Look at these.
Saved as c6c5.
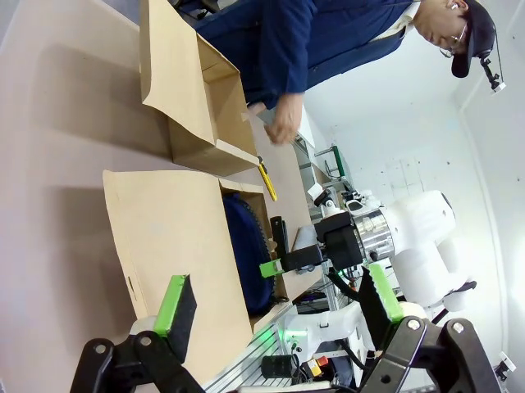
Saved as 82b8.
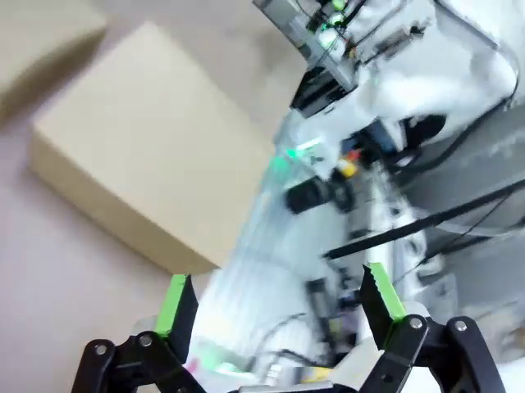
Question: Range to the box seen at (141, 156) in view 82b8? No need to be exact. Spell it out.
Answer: Twenty-nine centimetres.

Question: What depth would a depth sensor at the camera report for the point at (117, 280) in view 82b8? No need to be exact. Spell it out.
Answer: Thirty centimetres.

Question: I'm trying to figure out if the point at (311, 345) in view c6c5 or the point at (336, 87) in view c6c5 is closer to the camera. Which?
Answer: The point at (311, 345) in view c6c5.

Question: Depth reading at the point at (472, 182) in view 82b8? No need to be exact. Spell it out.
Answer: Two hundred thirty-seven centimetres.

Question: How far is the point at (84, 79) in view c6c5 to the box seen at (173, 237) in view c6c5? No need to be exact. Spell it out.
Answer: Twenty-five centimetres.

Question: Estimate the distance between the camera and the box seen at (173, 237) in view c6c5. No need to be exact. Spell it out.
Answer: Thirty-two centimetres.

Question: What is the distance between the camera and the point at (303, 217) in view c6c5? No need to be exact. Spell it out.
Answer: One hundred twenty-three centimetres.

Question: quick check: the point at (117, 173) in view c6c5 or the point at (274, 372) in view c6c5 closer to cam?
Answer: The point at (117, 173) in view c6c5.

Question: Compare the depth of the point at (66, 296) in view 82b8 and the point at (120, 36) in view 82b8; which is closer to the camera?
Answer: The point at (66, 296) in view 82b8.

